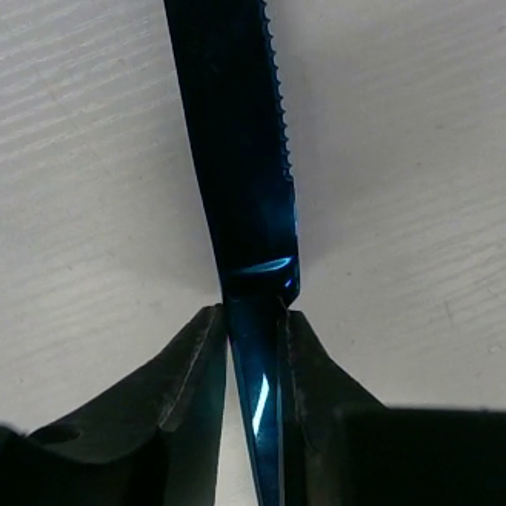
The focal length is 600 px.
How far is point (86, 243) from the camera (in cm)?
14.2
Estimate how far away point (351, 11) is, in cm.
11.8
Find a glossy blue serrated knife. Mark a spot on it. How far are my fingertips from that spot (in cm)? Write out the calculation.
Where the fingertips would meet: at (248, 321), depth ~ 14.9 cm
Glossy blue serrated knife: at (233, 91), depth ~ 11.9 cm
Ahead = object depth - fingertip depth = 11.9 - 14.9 = -3.0 cm
Right of the fingertips ~ -0.2 cm
Down from the fingertips ~ -4.9 cm
Distance = sqrt(ahead**2 + right**2 + down**2) = sqrt((-3.0)**2 + (-0.2)**2 + (-4.9)**2) = 5.7 cm
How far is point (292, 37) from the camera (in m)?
0.120
